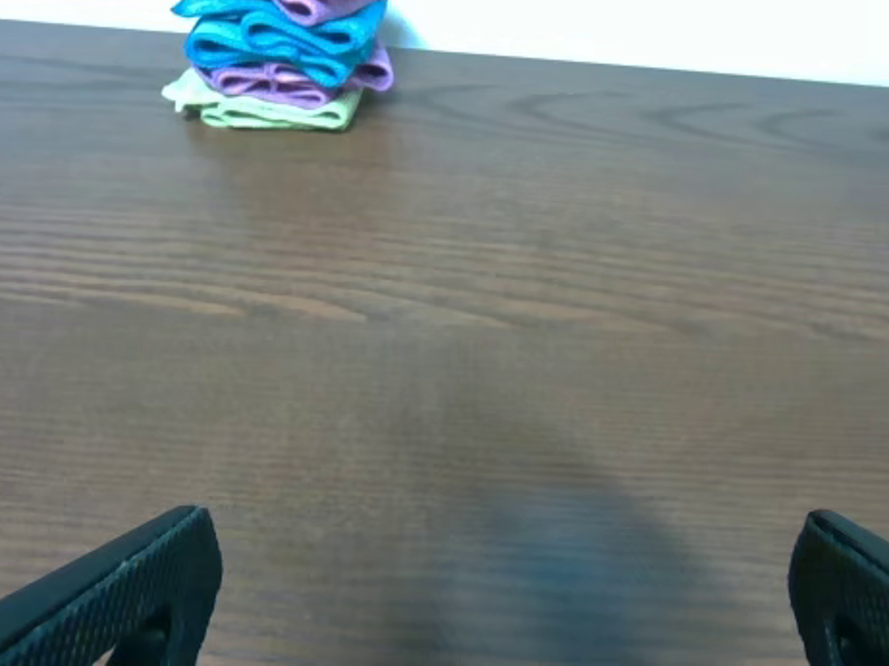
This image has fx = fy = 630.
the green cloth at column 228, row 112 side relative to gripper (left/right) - Left
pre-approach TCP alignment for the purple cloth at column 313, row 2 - Left 11 centimetres; up 8 centimetres
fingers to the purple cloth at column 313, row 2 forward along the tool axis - 35 centimetres
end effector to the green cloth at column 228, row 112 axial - 38 centimetres
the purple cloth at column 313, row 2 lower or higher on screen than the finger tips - Higher
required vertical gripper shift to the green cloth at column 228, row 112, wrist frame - Up 1 centimetre
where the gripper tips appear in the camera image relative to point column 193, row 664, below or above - Above
